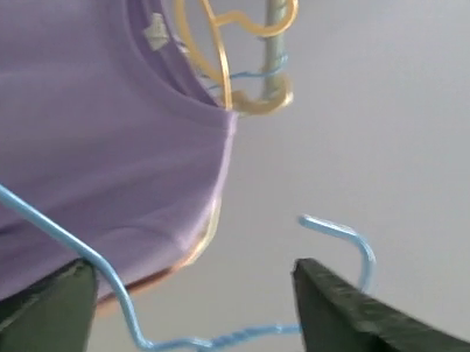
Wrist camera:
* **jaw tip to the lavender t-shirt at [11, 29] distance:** 38 cm.
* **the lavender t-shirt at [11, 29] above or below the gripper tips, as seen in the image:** Above.
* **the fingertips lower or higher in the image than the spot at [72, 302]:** Higher.
